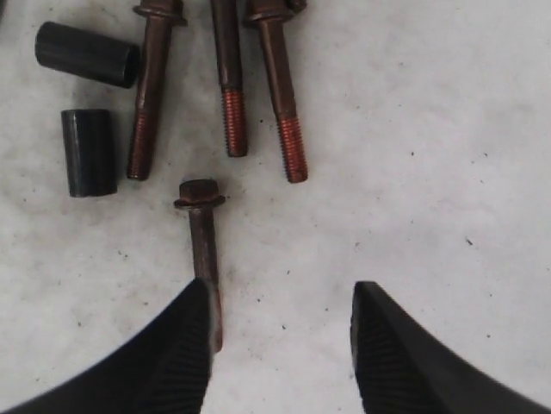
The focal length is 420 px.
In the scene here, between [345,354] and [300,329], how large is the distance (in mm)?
24

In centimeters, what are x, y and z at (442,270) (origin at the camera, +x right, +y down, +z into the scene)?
(7.3, 3.6, 18.9)

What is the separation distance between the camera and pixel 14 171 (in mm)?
174

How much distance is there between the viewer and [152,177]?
0.177 m

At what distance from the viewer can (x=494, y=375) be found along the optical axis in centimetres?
19.7

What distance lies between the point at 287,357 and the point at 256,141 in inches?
3.79

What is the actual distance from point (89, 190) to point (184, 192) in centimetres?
3.5

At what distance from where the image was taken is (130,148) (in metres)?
0.169

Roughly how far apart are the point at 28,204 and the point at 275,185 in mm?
101

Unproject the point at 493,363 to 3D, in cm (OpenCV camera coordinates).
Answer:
(9.9, 8.0, 19.6)

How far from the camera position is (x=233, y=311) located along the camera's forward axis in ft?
0.610

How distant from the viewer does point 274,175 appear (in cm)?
17.9

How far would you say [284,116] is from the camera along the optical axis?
0.551 ft

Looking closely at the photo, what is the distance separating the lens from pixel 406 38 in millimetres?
175

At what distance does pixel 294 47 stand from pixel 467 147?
84mm

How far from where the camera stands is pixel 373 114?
0.178 meters

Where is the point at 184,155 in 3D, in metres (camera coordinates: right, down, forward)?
(-0.038, -0.014, 0.176)

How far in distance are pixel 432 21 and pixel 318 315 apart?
0.133 metres
